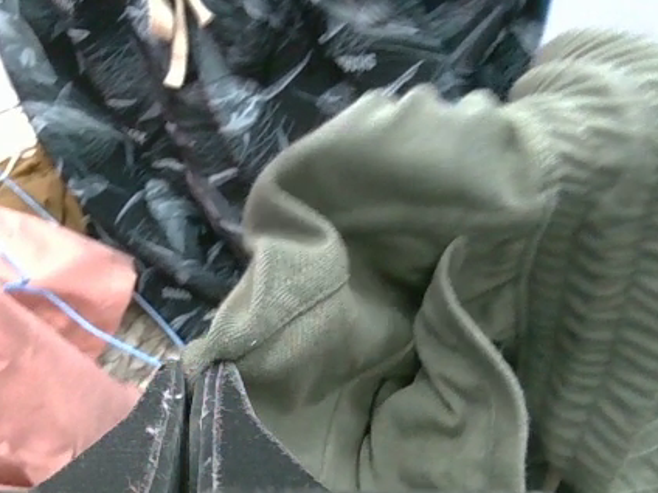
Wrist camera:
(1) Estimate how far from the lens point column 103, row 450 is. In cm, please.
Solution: 8.7 centimeters
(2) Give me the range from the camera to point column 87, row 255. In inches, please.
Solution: 19.7 inches
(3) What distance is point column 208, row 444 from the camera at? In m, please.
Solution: 0.091 meters
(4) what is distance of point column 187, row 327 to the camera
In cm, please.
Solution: 58.5 centimeters
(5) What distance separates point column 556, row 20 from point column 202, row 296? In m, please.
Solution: 0.534 meters
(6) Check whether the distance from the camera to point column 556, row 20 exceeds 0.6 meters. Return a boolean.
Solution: true
